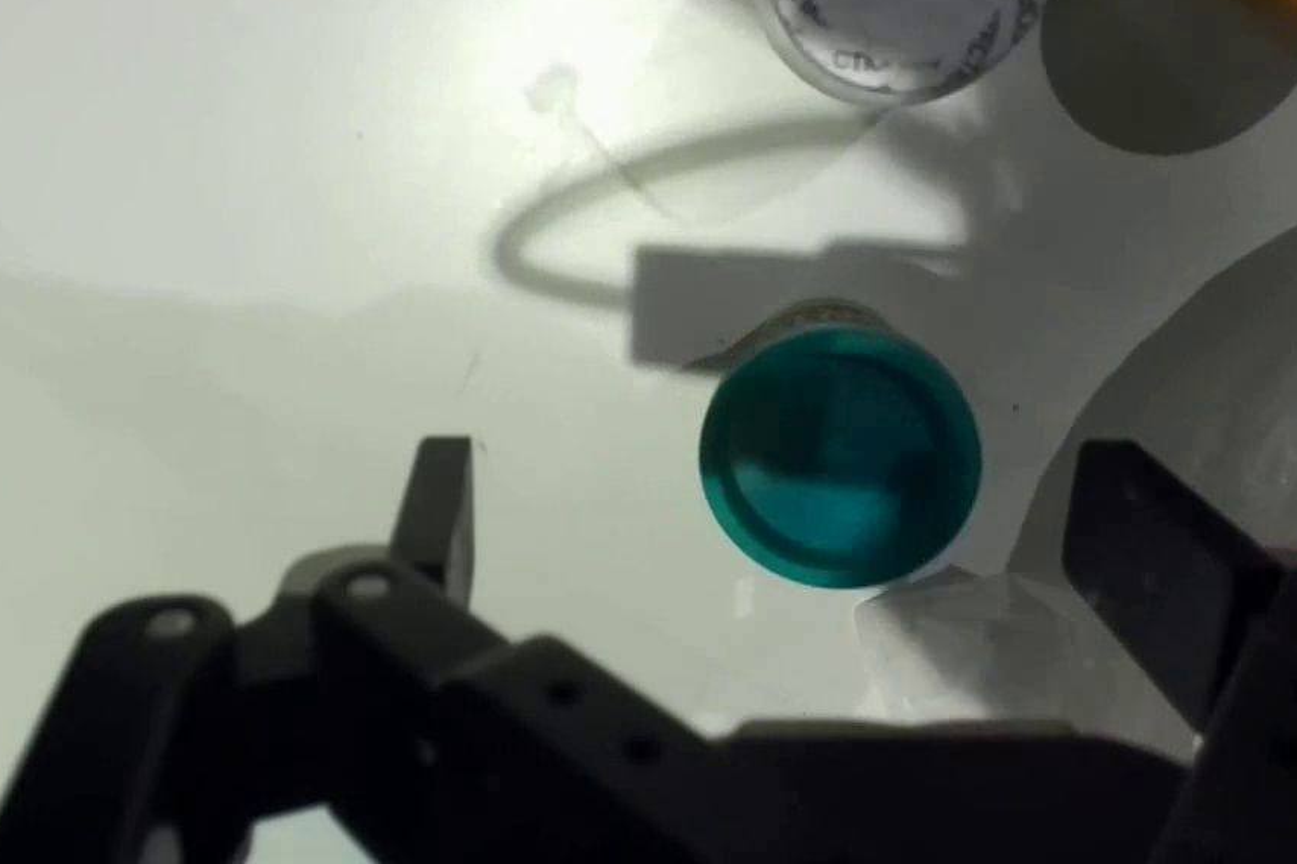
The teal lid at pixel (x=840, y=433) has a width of 2 inches.
